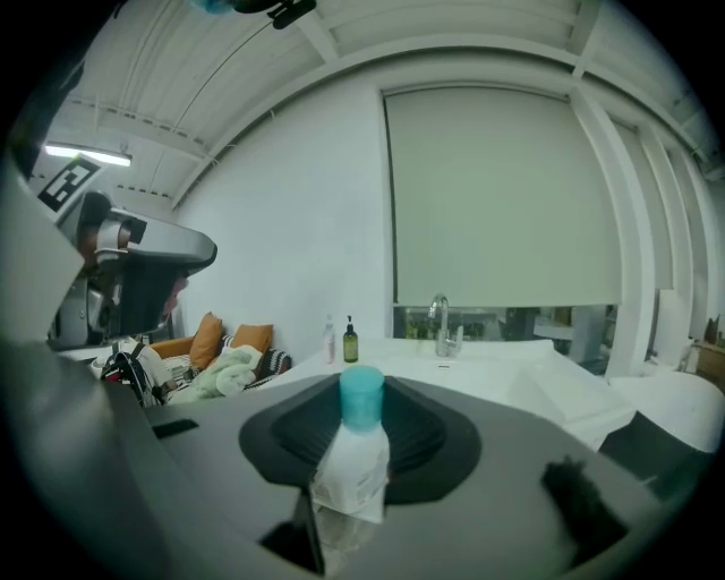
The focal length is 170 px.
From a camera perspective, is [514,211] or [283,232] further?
[283,232]

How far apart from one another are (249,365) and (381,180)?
1.176 m

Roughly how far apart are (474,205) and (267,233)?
125.6 centimetres

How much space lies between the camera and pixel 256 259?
1.069 m

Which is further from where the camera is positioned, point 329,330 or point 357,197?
point 357,197

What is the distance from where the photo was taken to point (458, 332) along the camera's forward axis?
56.9cm

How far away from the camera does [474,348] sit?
62.5cm

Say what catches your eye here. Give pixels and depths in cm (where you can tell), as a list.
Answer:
- teal cap (364,397): 9.4 cm
- small white bottle (354,465)

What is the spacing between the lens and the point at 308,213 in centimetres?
89.8

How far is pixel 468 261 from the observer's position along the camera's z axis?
783 millimetres

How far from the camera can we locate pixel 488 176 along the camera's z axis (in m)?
0.708

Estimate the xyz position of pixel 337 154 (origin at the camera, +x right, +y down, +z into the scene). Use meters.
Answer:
(-0.171, -0.795, 0.825)

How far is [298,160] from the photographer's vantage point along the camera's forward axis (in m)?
0.924

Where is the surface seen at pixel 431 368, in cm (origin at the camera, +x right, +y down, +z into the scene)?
(24.4, 29.1, 59.3)

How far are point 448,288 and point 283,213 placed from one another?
1067mm

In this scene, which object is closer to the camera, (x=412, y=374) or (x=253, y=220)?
(x=412, y=374)

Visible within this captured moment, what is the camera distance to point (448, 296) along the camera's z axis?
828 mm

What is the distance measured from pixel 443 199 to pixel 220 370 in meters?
1.442
